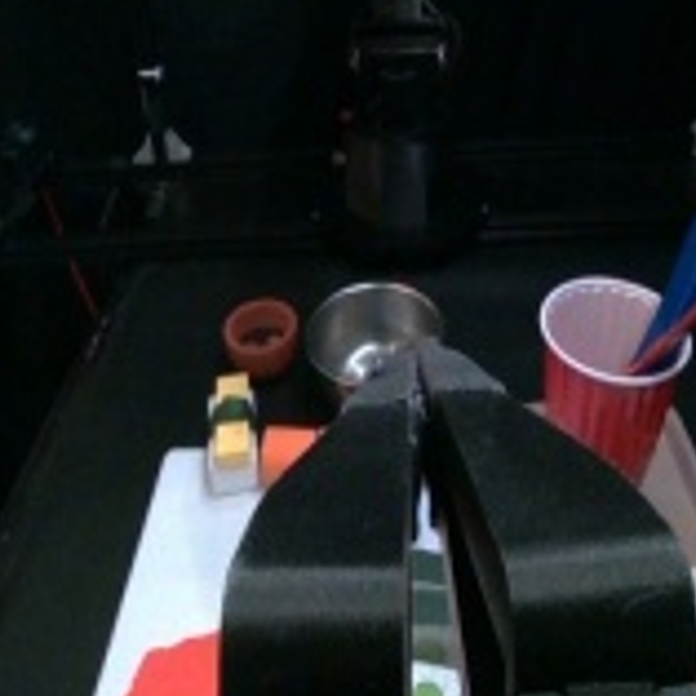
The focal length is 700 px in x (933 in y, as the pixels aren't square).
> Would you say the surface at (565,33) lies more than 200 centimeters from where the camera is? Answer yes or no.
No
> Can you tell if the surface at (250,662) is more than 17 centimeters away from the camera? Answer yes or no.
No
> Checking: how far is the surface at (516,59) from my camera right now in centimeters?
Roughly 86.6 centimeters
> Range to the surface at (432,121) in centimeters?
Roughly 71.1 centimeters
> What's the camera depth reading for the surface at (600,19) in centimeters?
Roughly 84.4 centimeters
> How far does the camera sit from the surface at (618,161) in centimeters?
Roughly 88.3 centimeters
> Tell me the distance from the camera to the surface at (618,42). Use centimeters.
Roughly 85.5 centimeters
